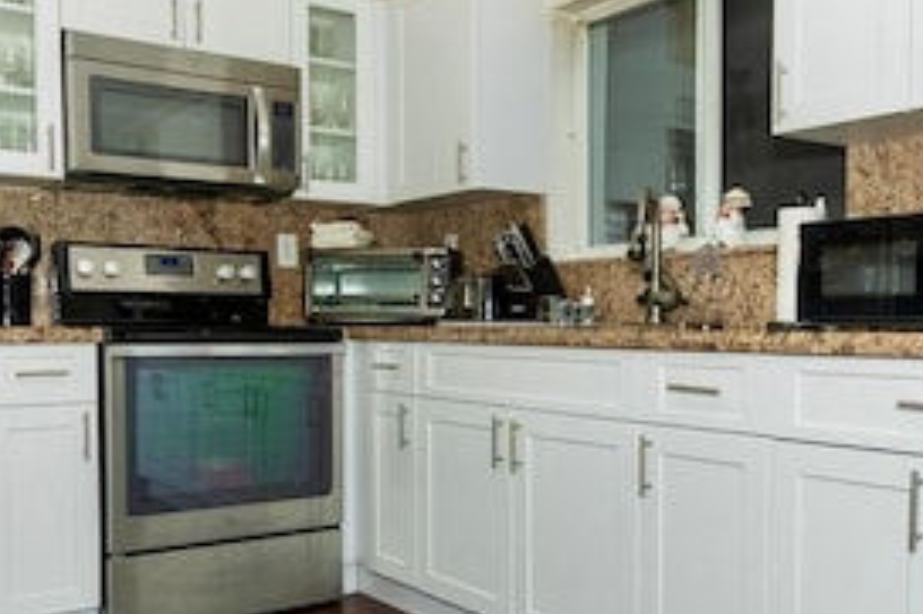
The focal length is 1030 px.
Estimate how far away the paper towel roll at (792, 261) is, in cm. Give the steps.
Edge pixels: (803, 204), (787, 325)
Physical size ≈ 30.7 cm
Size in the image = √((803 - 787)² + (325 - 204)²) = 122 px
Depth = focal length · physical size / size in the image = 1030 · 30.7 / 122 = 259.2 cm
